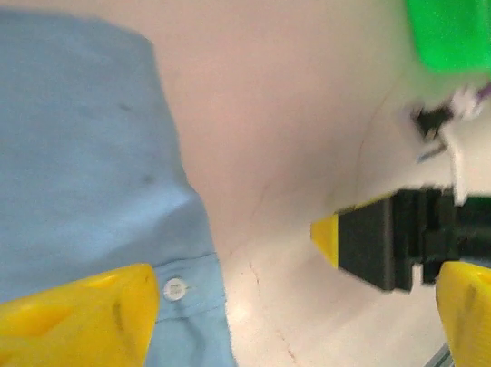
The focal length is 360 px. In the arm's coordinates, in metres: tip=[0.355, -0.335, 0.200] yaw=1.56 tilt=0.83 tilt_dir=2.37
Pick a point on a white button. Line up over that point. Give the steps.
White button: at (174, 289)
Going straight down, the gripper lands at: (153, 234)
Gap right in the picture: about 0.007 m
Gap up in the picture: about -0.027 m
Picture right, in the arm's axes = (cos(yaw), sin(yaw)) = (cos(1.56), sin(1.56)) = (0.011, 1.000)
Picture up, in the arm's axes = (-sin(yaw), cos(yaw)) = (-1.000, 0.011)
Move = gap right * picture right + gap up * picture up = 0.007 * (0.011, 1.000) + (-0.027) * (-1.000, 0.011) = (0.027, 0.007) m
Goal = tip + move = (0.355, -0.335) + (0.027, 0.007) = (0.382, -0.328) m
Length of the move = sqrt(0.027^2 + 0.007^2) = 0.028 m
Lined up to begin with (within 0.02 m)? 0.028 >= 0.02, so no
